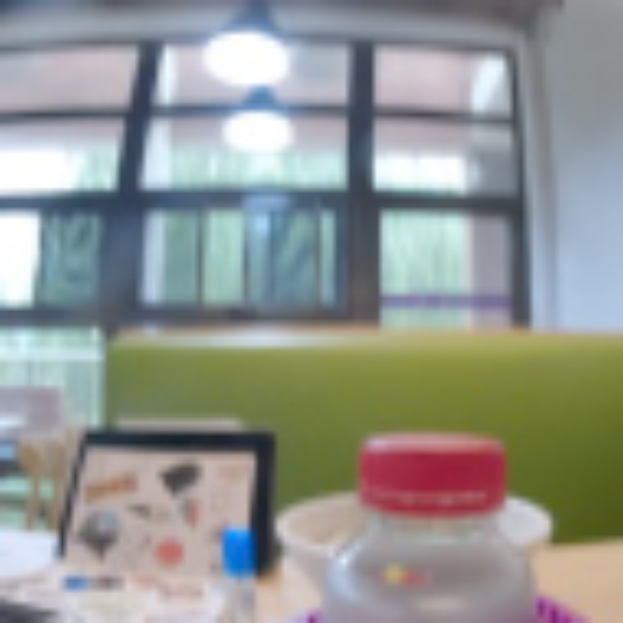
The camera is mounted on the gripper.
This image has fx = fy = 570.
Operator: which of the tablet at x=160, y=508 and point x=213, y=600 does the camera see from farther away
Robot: The tablet at x=160, y=508 is deeper.
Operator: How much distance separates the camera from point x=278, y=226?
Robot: Roughly 311.1 centimetres from the viewpoint.
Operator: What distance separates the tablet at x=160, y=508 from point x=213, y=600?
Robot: Roughly 15.5 centimetres in a straight line.
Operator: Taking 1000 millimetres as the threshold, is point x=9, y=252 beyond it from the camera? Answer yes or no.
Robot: yes
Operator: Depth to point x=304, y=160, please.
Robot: Looks like 316.9 centimetres.
